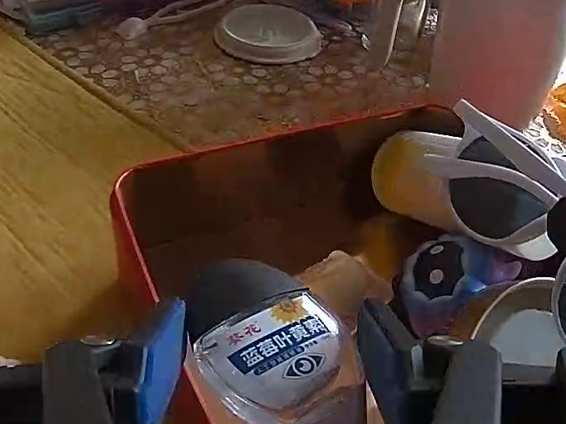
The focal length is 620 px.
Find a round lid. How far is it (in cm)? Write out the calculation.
Pixel: (268, 30)
Edge pixels: (213, 34), (321, 34)
Size in the image = 321 - 213 = 108 px
Physical size ≈ 8.4 cm
Distance = focal length × physical size / size in the image = 620 × 8.4 / 108 = 48.2 cm
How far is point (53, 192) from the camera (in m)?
0.333
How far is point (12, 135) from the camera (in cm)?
36.7
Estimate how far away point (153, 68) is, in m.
0.442
